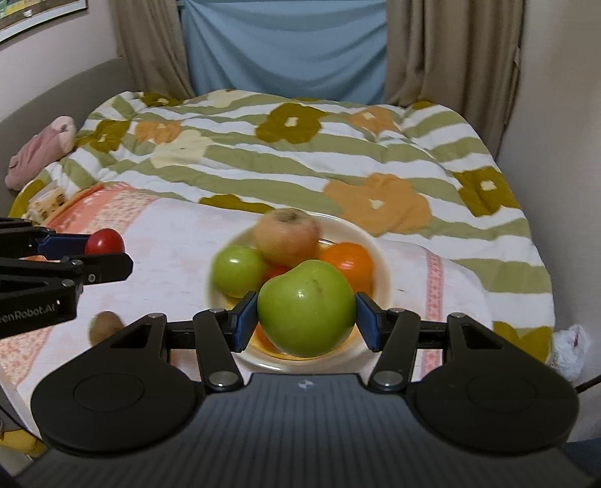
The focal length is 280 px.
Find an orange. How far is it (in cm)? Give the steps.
Pixel: (348, 262)
Opposite edges: (332, 244), (373, 283)
Apparent size = sqrt((373 - 332)**2 + (283 - 244)**2) = 57 px
True size ~ 5.7 cm
Depth = focal length * true size / apparent size = 280 * 5.7 / 57 = 28.0 cm
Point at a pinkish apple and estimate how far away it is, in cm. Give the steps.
Pixel: (286, 237)
Opposite edges: (258, 250), (318, 223)
Apparent size = sqrt((318 - 258)**2 + (250 - 223)**2) = 66 px
True size ~ 7.0 cm
Depth = focal length * true size / apparent size = 280 * 7.0 / 66 = 29.7 cm
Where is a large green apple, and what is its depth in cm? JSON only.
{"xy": [306, 308], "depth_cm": 11.5}
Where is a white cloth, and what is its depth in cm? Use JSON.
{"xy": [180, 240], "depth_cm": 36.8}
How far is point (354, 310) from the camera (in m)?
0.124
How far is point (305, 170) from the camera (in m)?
0.791
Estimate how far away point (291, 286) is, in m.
0.121
